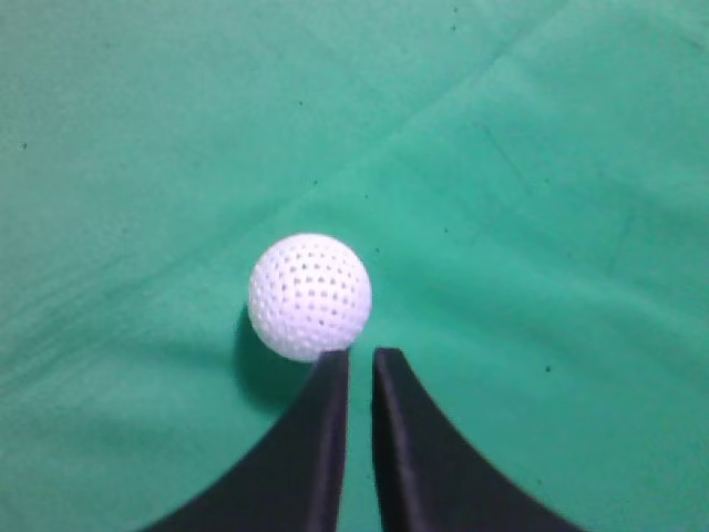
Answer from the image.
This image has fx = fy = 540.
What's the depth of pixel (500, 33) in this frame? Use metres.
0.205
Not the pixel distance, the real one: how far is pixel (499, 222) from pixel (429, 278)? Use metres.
0.034
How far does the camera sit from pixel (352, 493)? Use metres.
0.208
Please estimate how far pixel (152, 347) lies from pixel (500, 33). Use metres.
0.174
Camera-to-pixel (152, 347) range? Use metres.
0.201
